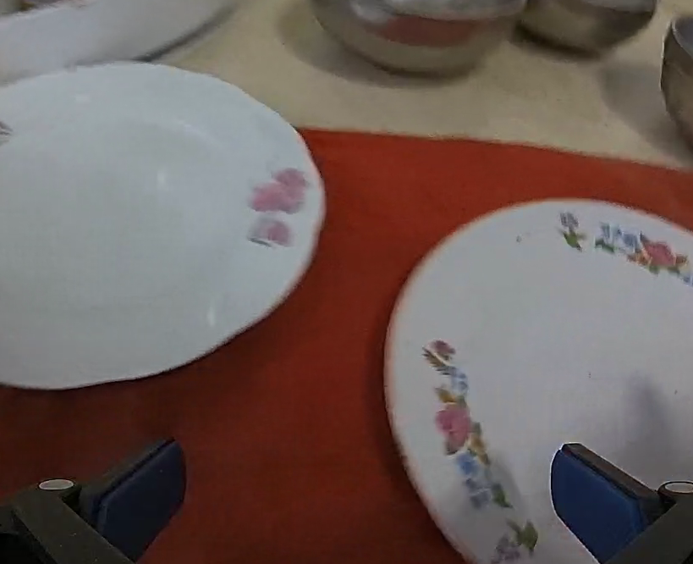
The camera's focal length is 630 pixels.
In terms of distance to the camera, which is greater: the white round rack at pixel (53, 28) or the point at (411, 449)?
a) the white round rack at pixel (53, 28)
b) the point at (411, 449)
a) the white round rack at pixel (53, 28)
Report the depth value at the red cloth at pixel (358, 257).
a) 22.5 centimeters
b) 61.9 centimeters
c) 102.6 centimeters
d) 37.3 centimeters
a) 22.5 centimeters
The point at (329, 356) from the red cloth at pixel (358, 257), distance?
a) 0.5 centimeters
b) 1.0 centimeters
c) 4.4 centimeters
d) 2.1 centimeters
c) 4.4 centimeters
